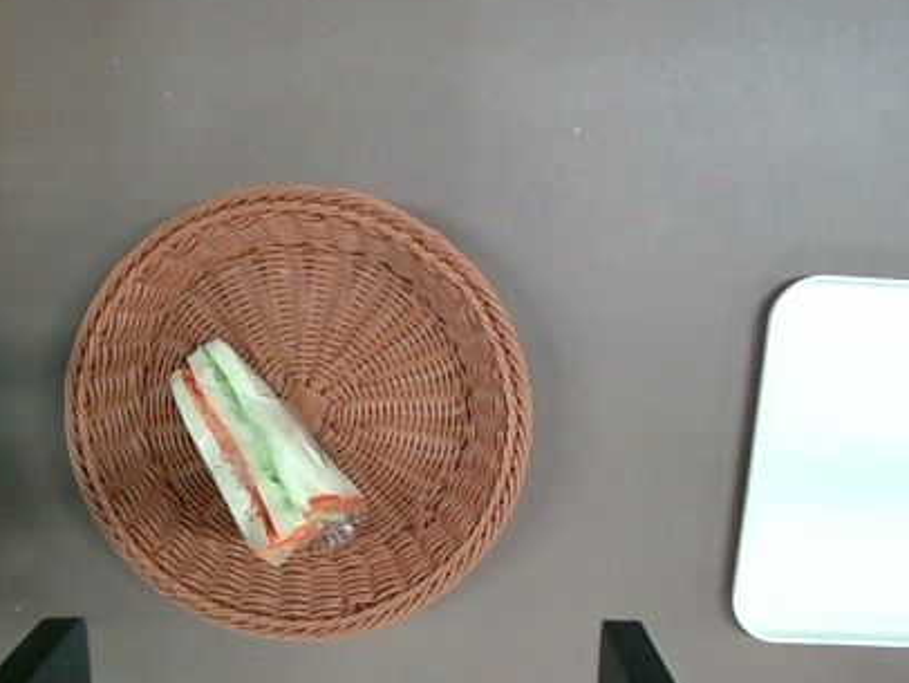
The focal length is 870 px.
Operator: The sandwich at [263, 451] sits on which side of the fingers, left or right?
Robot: left
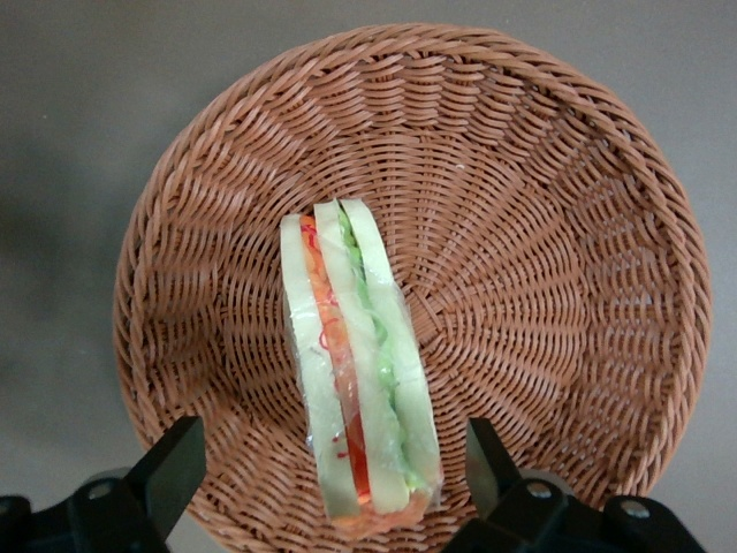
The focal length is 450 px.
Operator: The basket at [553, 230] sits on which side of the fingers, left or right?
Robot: right
